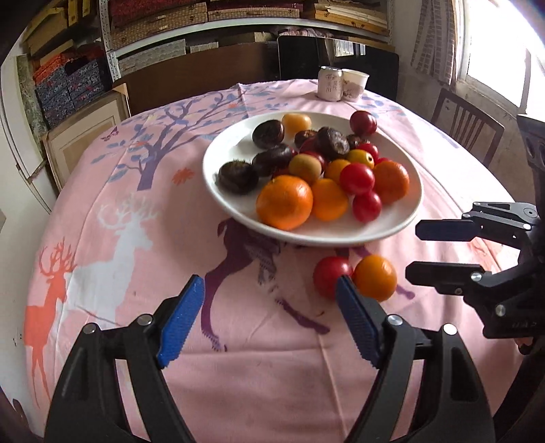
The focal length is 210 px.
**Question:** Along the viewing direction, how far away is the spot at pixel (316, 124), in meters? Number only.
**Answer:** 0.301

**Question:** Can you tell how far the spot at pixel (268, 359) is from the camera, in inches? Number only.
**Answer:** 4.9

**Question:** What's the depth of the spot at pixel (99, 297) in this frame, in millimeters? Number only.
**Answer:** 145

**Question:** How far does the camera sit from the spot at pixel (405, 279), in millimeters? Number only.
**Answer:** 155

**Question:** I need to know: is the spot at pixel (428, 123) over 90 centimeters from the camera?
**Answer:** no

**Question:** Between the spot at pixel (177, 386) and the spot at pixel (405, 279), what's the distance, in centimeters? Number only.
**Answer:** 20.4

